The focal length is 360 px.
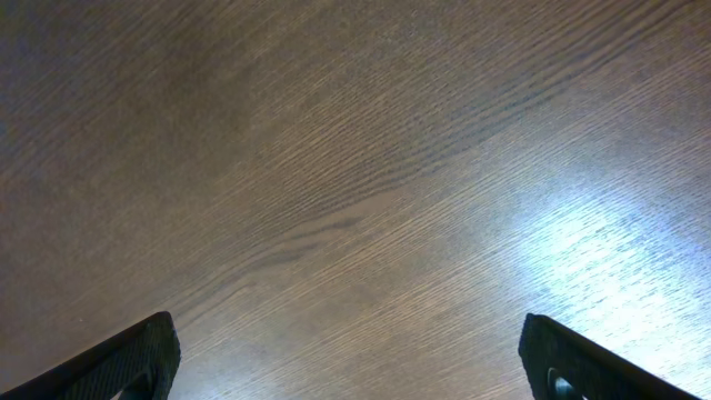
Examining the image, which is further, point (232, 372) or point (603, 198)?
point (232, 372)

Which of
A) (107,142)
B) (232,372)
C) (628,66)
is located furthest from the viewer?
(232,372)

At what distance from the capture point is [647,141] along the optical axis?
241 millimetres

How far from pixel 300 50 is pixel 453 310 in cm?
22.3

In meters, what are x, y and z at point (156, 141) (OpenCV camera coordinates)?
(-0.146, -0.042, 0.267)

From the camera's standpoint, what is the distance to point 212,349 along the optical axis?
0.305m

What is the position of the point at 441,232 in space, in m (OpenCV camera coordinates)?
(0.066, 0.025, 0.266)

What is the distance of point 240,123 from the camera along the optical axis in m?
0.259

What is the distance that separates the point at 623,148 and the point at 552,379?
22.6 centimetres

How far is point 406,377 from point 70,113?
1.091 ft

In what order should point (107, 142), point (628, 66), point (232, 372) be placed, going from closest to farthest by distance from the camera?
point (628, 66), point (107, 142), point (232, 372)

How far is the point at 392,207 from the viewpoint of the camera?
0.265 m

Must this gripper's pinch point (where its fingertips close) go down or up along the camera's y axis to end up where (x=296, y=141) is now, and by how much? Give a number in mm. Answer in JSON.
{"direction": "up", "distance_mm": 76}

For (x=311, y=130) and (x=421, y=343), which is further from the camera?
(x=421, y=343)

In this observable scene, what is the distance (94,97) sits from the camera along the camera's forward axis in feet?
0.861

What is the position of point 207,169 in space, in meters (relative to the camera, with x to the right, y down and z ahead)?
(-0.108, -0.022, 0.269)

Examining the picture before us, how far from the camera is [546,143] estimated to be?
0.809ft

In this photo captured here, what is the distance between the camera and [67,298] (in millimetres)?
304

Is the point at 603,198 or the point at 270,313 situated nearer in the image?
the point at 603,198

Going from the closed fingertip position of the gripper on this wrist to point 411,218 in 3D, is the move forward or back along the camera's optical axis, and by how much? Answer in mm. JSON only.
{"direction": "forward", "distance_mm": 171}

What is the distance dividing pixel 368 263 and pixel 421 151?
93mm

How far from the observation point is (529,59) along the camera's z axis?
0.236 metres

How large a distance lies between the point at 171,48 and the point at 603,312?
37.2 cm

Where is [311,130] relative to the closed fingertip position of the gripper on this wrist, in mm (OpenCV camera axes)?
(-29, -83, 162)

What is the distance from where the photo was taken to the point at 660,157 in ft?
0.797

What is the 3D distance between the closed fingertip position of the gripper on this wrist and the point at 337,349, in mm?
220

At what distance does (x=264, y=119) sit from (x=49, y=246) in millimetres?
213
